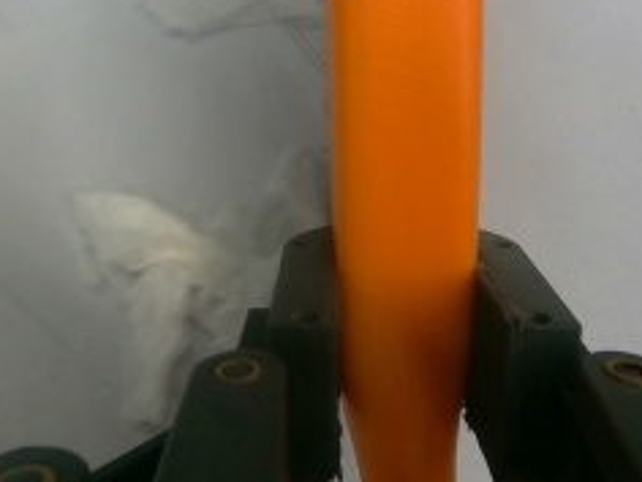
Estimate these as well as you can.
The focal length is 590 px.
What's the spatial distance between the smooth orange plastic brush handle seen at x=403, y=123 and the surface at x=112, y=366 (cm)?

10.0

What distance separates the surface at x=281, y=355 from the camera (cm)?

7.6

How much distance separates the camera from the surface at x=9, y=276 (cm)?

14.3

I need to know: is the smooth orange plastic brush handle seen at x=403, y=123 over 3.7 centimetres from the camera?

yes

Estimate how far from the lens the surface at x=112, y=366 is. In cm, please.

14.5

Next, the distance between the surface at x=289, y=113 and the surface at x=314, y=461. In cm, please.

10.1

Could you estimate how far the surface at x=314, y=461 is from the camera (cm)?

7.8

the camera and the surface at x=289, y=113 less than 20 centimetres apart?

yes

